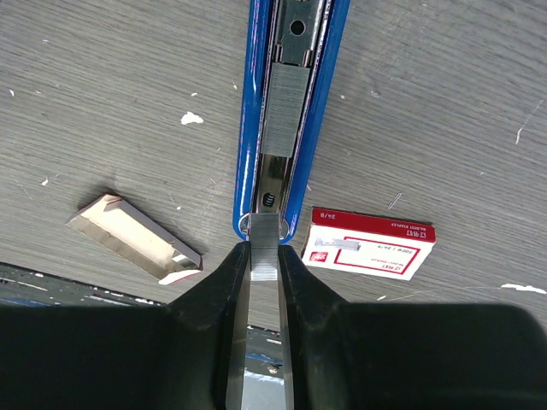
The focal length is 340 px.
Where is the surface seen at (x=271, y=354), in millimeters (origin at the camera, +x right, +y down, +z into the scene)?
(3, 150, 345)

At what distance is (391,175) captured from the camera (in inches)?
6.49

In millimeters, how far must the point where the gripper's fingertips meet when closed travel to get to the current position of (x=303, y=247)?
58

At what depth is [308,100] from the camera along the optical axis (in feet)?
0.365

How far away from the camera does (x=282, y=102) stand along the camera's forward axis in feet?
0.359

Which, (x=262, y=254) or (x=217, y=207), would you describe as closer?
(x=262, y=254)

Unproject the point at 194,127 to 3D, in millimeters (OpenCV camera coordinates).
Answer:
(-35, -38, 156)

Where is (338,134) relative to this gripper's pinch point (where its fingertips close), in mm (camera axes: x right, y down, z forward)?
(34, -51, 2)

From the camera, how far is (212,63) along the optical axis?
13.3cm

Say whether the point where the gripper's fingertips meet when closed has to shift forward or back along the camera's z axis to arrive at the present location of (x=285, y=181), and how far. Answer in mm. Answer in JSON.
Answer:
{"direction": "back", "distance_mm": 18}

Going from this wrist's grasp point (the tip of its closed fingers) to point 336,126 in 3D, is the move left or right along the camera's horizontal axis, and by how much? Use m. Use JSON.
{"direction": "right", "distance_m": 0.032}

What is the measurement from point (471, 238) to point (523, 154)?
60mm

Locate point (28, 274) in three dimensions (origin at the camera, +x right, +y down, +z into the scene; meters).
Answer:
(-0.201, 0.055, 0.277)

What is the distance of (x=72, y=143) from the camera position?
0.170 metres

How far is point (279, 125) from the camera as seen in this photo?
11.5 centimetres

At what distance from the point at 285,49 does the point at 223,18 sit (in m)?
0.038

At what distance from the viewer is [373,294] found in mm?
245

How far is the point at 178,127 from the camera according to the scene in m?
0.157

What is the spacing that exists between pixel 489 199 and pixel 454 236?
0.031m

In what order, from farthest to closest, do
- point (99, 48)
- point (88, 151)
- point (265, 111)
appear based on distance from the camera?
point (88, 151), point (99, 48), point (265, 111)

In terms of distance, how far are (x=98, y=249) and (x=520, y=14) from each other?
261 millimetres

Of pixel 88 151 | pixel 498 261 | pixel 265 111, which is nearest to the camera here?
pixel 265 111

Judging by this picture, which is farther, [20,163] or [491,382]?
[20,163]

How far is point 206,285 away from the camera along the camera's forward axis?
9.3 cm

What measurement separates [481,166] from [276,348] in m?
0.255

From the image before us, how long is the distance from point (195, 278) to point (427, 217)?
0.167m

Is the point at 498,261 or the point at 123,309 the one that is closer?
the point at 123,309
